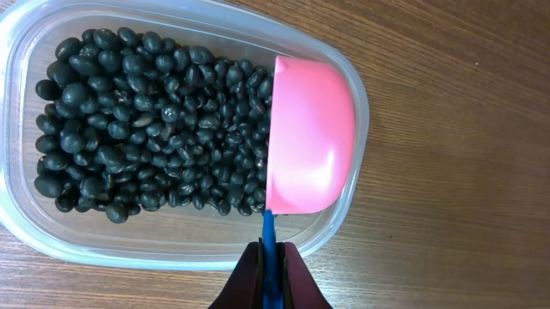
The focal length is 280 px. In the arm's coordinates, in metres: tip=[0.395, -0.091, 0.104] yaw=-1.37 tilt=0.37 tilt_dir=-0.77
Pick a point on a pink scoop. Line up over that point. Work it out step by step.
Pink scoop: at (312, 134)
Where the gripper would land: (223, 167)
Gap right in the image ≈ 0.022 m
Gap up in the image ≈ 0.038 m
Image right, in the arm's axes = (cos(yaw), sin(yaw)) = (cos(-1.37), sin(-1.37)) = (0.199, -0.980)
Image up, in the arm's axes = (-sin(yaw), cos(yaw)) = (0.980, 0.199)
Move = gap right · image right + gap up · image up = 0.022 · (0.199, -0.980) + 0.038 · (0.980, 0.199) = (0.042, -0.014) m
Target = tip + move = (0.395, -0.091) + (0.042, -0.014) = (0.437, -0.105) m
Length of the move = √(0.042² + (-0.014)²) = 0.044 m
Lined up already (within 0.02 m)? 0.044 ≥ 0.02, so no
